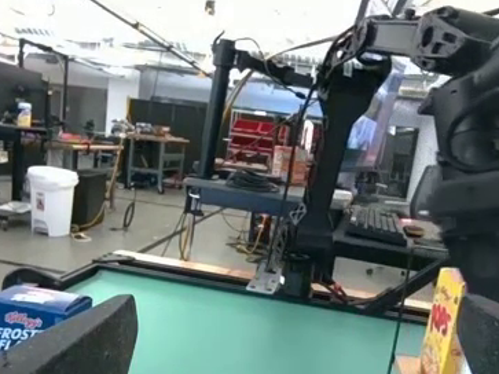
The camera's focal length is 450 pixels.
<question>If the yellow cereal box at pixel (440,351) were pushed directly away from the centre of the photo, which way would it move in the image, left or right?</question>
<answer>Right</answer>
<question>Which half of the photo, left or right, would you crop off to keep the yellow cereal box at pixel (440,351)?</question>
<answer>Left</answer>
